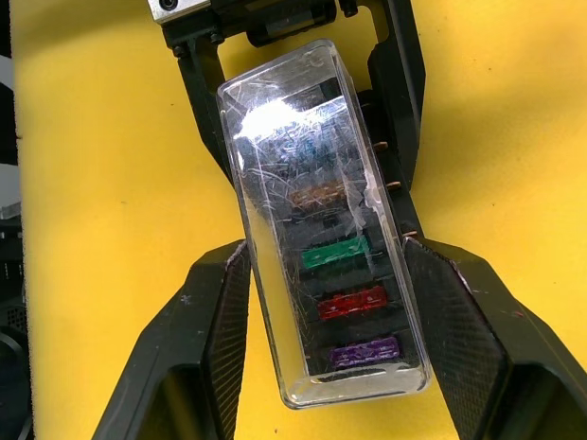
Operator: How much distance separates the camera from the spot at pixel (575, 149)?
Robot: 0.121 meters
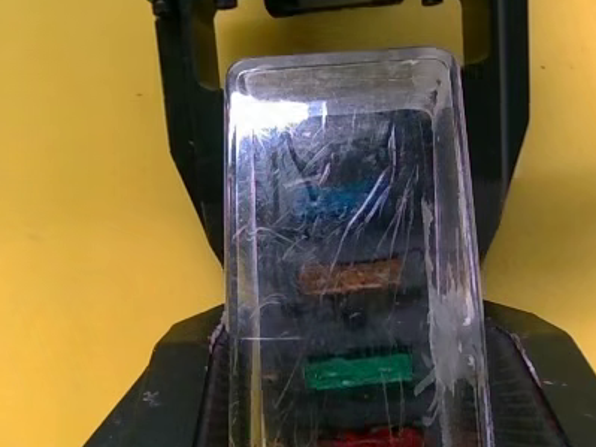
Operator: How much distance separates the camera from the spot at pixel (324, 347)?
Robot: 0.091 meters
